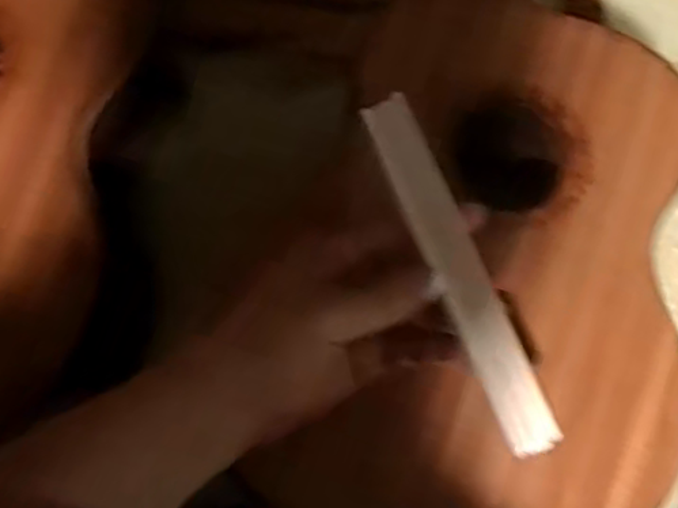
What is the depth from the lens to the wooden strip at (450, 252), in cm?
40.3
